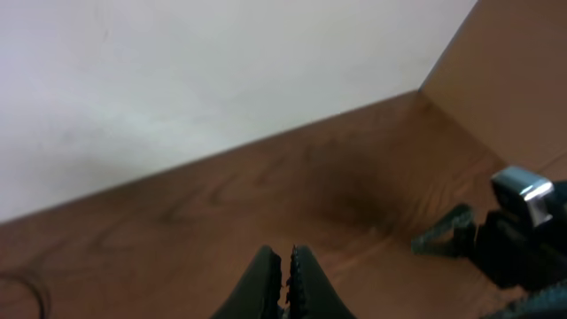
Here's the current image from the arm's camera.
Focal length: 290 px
| extra camera distance the spot at column 281, row 47 compared to the spot at column 306, row 269 (mm) | 440 |
| the spot at column 279, row 187 z-depth (mm) | 618 |
| the spot at column 26, row 48 z-depth (mm) | 310 |
| estimated 3D distance, the spot at column 281, row 47 to the spot at column 26, row 48 (mm) | 351 |
| closer to camera (the spot at column 241, row 170 vs the spot at column 98, row 179) | spot at column 98, row 179 |
